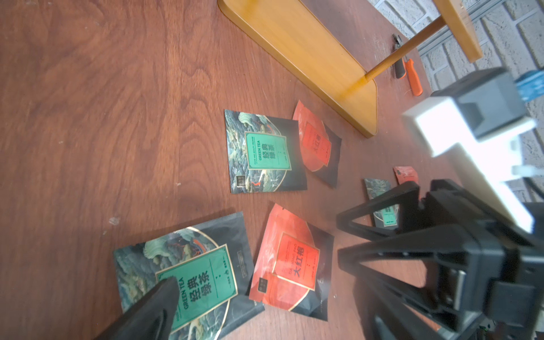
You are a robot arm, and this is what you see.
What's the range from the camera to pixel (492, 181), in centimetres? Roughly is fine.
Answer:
12 cm.
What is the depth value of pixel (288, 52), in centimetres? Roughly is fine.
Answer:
26 cm.
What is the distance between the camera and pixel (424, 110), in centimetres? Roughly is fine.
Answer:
13 cm.
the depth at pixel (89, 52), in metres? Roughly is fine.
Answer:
0.14 m.
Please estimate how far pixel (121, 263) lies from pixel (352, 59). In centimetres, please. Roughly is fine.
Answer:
42 cm.
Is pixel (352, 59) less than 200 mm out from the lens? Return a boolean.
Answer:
False
